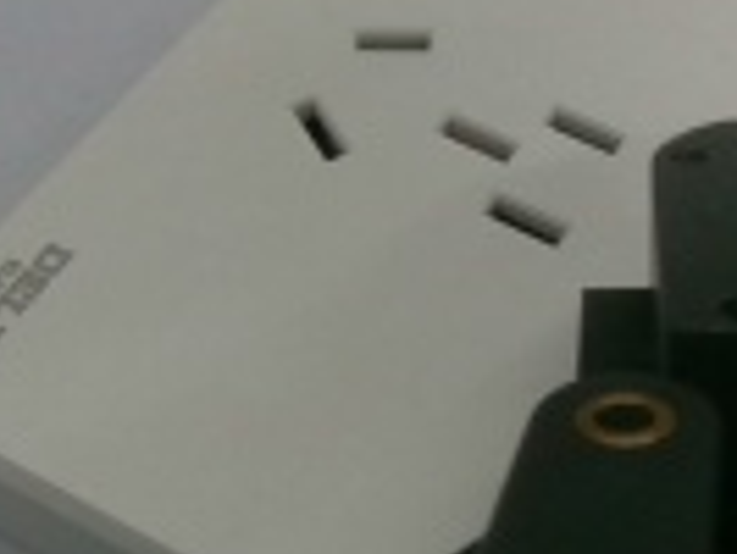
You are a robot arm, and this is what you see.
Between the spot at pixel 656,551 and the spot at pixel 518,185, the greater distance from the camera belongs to the spot at pixel 518,185.
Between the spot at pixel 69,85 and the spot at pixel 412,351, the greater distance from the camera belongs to the spot at pixel 69,85.
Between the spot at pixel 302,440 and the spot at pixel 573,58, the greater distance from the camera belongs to the spot at pixel 573,58.
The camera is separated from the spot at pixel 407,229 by 11.9 cm.
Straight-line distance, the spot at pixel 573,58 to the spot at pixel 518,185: 1.8 cm.
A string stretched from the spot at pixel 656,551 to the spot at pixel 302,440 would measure 5.2 cm.
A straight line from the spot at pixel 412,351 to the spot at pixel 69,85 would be 7.2 cm long.
